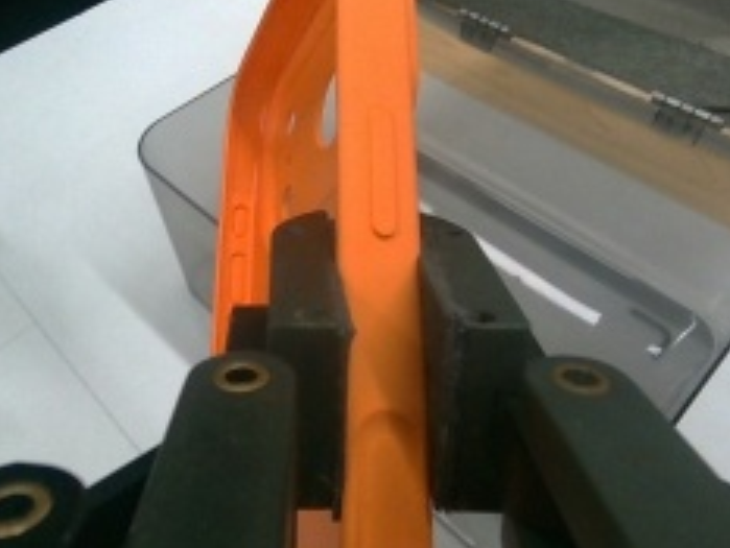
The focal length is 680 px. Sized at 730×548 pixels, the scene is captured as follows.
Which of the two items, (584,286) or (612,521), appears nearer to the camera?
(612,521)

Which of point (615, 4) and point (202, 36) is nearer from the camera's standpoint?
point (202, 36)

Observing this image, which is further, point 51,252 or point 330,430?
point 51,252

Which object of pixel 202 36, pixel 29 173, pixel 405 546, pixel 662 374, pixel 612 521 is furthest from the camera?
pixel 202 36

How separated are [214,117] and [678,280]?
0.24 meters

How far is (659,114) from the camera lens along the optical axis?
297 millimetres

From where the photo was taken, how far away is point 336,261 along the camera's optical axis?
0.09 meters

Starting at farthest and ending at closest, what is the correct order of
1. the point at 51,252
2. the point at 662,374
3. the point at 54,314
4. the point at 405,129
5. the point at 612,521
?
the point at 51,252, the point at 54,314, the point at 662,374, the point at 405,129, the point at 612,521

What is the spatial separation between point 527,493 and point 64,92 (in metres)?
0.48

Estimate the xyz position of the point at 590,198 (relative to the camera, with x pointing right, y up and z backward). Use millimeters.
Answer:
(126, 43, -394)

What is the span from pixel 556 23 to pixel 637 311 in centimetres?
151.0

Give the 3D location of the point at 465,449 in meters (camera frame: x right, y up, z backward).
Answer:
(0.011, -0.020, -0.080)

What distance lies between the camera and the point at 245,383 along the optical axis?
7.2 cm

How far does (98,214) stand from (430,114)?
218 mm

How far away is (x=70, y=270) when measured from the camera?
1.204ft

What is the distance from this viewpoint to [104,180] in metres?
0.41

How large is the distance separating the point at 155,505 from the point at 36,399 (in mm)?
307

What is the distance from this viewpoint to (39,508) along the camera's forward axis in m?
0.06

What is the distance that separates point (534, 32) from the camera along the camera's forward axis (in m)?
1.66

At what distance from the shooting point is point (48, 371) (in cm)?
33.0

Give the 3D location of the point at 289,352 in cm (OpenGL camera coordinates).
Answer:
(-0.9, -0.9, -7.7)

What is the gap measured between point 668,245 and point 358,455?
1.101 ft

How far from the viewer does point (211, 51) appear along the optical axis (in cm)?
49.3
